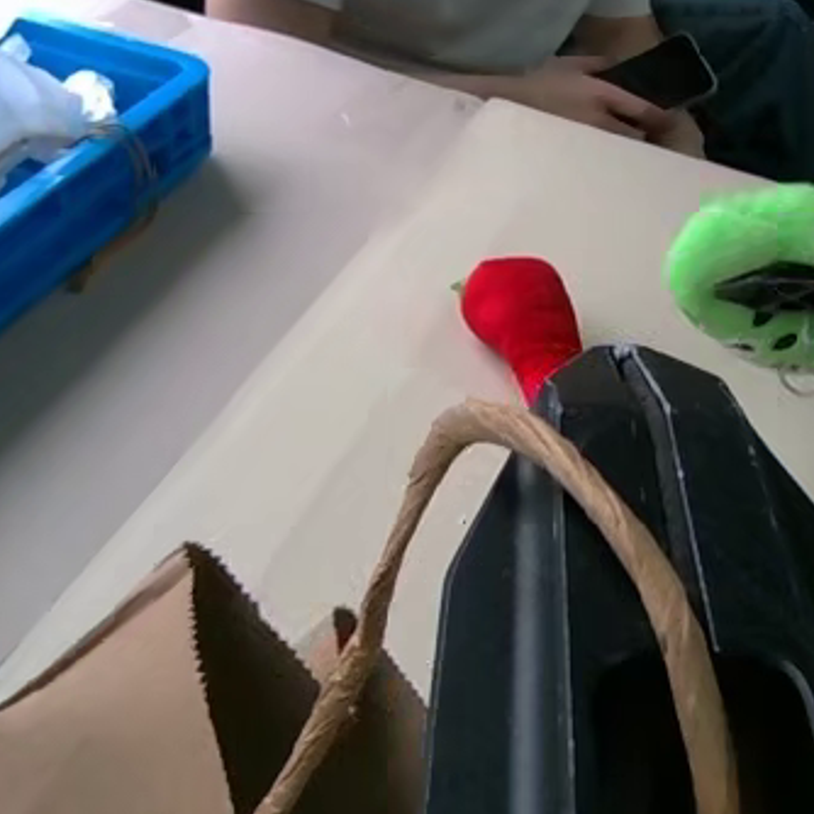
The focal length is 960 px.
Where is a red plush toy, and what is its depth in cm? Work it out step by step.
Position in the image: (520, 310)
Edge pixels: (490, 345), (564, 287)
Size in pixels = sqrt((564 - 490)**2 + (345 - 287)**2) = 94 px
Actual size ~ 4.6 cm
Depth = focal length * actual size / size in pixels = 960 * 4.6 / 94 = 47.0 cm
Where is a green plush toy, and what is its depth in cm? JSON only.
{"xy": [778, 225], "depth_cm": 30.9}
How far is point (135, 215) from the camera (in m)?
0.497
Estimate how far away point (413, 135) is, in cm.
63.6
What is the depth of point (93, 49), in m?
0.508
